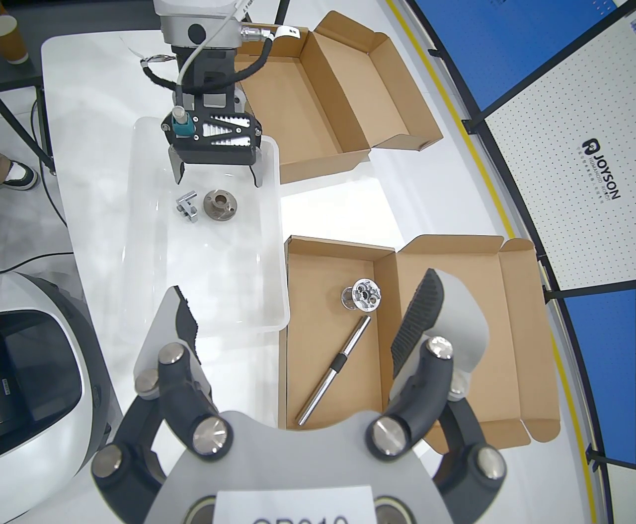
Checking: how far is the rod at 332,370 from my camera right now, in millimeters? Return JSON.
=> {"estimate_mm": 413}
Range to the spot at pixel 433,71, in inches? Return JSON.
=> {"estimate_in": 70.9}
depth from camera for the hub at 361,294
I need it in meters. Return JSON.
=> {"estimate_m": 0.414}
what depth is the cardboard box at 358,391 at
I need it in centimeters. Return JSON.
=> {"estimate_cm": 42.6}
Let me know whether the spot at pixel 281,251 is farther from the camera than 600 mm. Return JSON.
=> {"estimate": false}
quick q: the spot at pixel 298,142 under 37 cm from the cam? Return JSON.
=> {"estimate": false}
